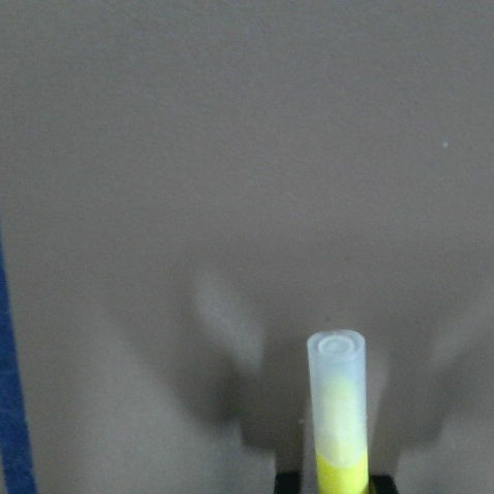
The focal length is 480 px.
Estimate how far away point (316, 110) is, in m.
0.12
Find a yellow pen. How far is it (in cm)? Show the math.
Position in the image: (336, 352)
Edges: (313, 412), (366, 411)
Apparent size = √((366 − 313)² + (412 − 411)²) = 53 px
Physical size ≈ 1.5 cm
Depth = focal length × physical size / apparent size = 480 × 1.5 / 53 = 13.6 cm
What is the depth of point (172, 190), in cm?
12.3
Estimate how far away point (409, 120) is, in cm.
11.8
